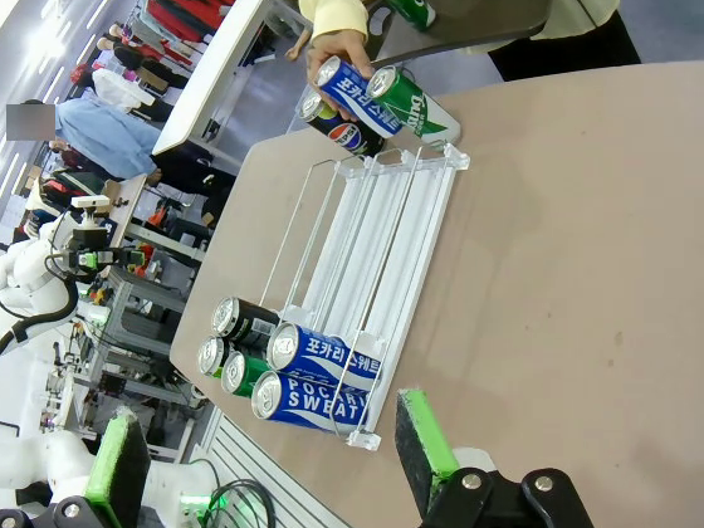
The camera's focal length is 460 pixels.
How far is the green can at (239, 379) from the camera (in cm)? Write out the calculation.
Real span ~ 4.8 cm
Endpoints: (233, 393), (251, 357)
Apparent span = sqrt((251 - 233)**2 + (393 - 357)**2) = 40 px
Depth = focal length * real span / apparent span = 460 * 4.8 / 40 = 55.2 cm
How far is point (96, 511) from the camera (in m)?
0.090
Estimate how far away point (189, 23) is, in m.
3.701
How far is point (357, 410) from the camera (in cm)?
51.3
